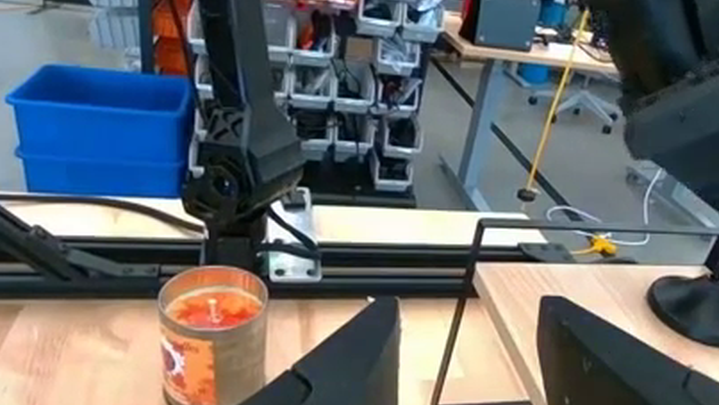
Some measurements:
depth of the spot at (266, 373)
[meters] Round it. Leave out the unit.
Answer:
0.48
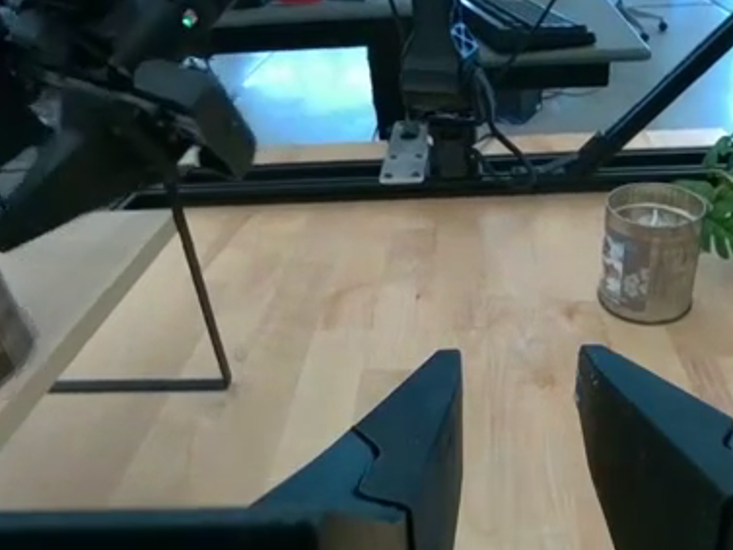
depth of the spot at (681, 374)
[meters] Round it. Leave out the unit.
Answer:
0.42
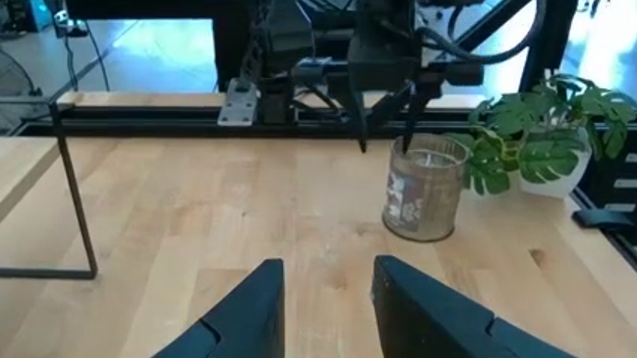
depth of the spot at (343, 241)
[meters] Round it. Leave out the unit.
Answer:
0.51
